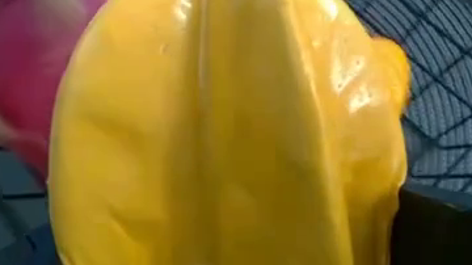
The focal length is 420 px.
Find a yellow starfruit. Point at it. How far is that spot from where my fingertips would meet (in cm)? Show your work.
Where the fingertips would meet: at (240, 197), depth ≈ 10.9 cm
Yellow starfruit: at (223, 150), depth ≈ 7.2 cm
Forward = object depth - fingertip depth = 7.2 - 10.9 = -3.7 cm
Right of the fingertips ≈ -0.7 cm
Down from the fingertips ≈ -1.4 cm
Distance = sqrt(forward^2 + right^2 + down^2) = sqrt((-3.7)^2 + (-0.7)^2 + (-1.4)^2) = 4.0 cm
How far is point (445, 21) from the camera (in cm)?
28.9
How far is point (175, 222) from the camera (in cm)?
7.2
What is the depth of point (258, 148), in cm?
7.0
